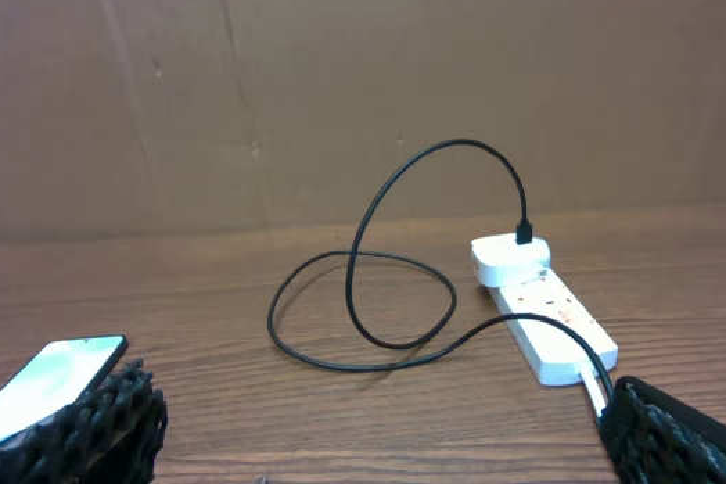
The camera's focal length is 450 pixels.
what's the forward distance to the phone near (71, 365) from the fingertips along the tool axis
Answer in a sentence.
The gripper's remaining advance to be level with the phone near (71, 365) is 8.9 in.
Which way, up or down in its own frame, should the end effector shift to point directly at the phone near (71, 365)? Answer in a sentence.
In the gripper frame, pointing straight at the phone near (71, 365) requires the gripper to move down.
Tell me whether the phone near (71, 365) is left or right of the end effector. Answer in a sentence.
For alignment with the phone near (71, 365), the direction of travel is left.
